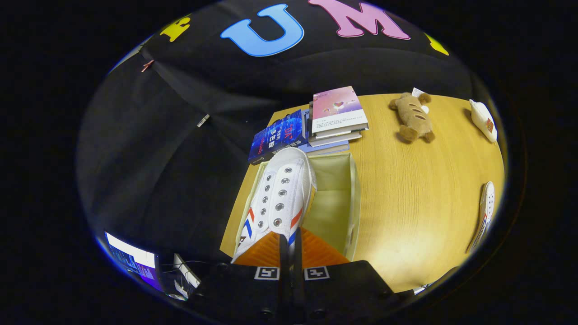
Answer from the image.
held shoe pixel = (280,194)
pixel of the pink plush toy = can't see any pink plush toy
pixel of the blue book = (277,135)
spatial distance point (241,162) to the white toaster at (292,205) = no white toaster visible
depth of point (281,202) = 14.7 centimeters
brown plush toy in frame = YES
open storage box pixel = (354,189)
